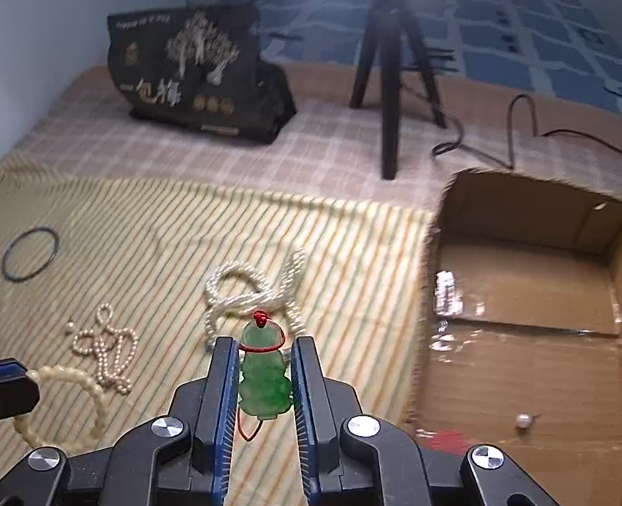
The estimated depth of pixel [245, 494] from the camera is 20.7 cm.
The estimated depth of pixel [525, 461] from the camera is 19.8 cm.
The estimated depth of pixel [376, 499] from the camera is 6.1 cm.
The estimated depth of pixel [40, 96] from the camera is 51.8 cm.
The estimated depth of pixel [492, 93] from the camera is 45.8 cm.
